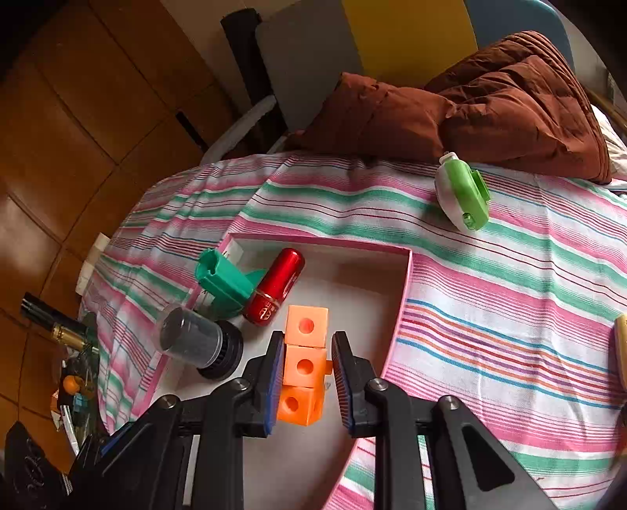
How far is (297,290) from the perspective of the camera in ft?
0.691

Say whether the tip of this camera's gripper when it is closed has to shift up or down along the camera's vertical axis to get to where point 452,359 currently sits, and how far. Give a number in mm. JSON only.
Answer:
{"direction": "down", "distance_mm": 22}

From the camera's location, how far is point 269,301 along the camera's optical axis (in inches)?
7.51

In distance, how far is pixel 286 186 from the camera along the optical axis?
1.018 feet

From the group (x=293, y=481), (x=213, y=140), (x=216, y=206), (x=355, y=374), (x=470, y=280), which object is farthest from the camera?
(x=213, y=140)

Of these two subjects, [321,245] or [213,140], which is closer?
[321,245]

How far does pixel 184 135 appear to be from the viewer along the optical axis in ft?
3.057

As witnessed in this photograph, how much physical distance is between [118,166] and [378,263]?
1.088 m

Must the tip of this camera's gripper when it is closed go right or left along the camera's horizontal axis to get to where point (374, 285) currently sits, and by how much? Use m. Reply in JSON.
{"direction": "right", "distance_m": 0.051}

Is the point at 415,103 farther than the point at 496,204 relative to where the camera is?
Yes

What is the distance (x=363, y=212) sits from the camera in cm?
22.8

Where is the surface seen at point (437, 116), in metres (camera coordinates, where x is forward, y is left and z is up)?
(0.204, -0.148, 0.181)

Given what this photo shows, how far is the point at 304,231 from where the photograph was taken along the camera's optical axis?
9.90 inches

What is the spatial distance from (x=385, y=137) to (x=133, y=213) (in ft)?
2.704

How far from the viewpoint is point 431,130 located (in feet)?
0.675

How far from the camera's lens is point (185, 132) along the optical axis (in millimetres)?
935

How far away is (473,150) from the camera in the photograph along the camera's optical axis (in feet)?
0.639

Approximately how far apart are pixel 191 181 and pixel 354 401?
57.5cm

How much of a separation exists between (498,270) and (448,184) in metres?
0.082

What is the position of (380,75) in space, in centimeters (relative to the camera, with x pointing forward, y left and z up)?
(54.0, -22.7, 62.0)

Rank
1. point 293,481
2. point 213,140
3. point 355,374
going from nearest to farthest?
point 355,374, point 293,481, point 213,140

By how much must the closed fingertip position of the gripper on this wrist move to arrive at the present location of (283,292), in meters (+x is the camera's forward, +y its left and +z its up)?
(0.070, 0.022, 0.021)

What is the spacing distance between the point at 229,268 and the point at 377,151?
21.4 centimetres

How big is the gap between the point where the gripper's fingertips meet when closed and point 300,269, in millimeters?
91

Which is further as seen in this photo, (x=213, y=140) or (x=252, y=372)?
(x=213, y=140)

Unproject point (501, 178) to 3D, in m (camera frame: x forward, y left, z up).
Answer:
(0.189, -0.216, 0.107)

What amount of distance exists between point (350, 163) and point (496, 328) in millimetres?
256
